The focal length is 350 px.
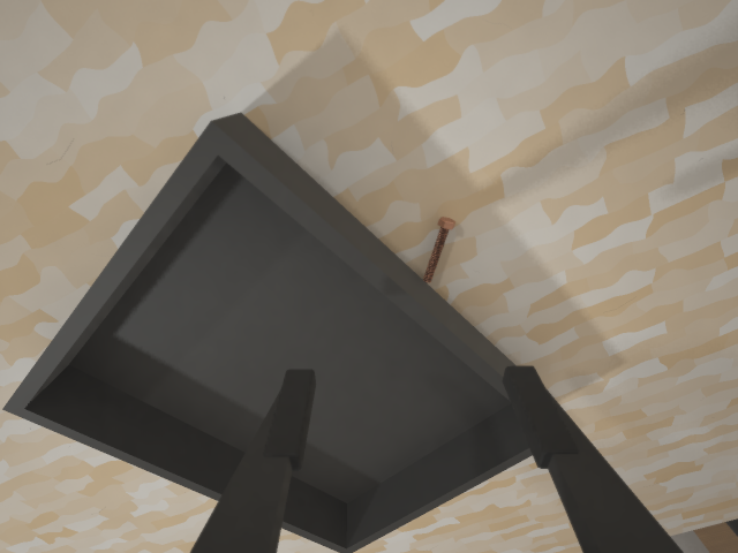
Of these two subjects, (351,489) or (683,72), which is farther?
(351,489)

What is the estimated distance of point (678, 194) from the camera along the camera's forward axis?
146 millimetres

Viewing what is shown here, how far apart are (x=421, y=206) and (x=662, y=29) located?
9.7 centimetres

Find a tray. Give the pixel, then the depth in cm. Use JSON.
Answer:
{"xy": [261, 320], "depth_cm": 16.6}

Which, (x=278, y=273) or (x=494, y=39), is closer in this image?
(x=494, y=39)

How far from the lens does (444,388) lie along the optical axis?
192 millimetres

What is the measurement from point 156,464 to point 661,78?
0.270 meters

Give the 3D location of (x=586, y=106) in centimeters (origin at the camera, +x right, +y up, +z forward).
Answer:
(7.9, 6.2, 12.8)

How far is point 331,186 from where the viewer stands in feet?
0.455

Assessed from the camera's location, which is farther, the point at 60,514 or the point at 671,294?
the point at 60,514

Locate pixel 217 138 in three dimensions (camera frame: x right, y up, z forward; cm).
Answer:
(-4.4, 4.0, 10.1)

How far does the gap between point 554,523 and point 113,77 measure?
14.98 inches

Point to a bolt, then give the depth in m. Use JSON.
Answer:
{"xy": [438, 247], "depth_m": 0.149}

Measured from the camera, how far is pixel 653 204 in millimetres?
147

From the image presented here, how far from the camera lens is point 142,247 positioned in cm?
11.6

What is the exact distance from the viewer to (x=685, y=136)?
0.134 metres

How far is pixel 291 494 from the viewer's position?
21.7 centimetres

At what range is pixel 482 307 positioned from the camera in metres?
0.170

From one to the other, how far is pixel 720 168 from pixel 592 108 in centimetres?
6.3
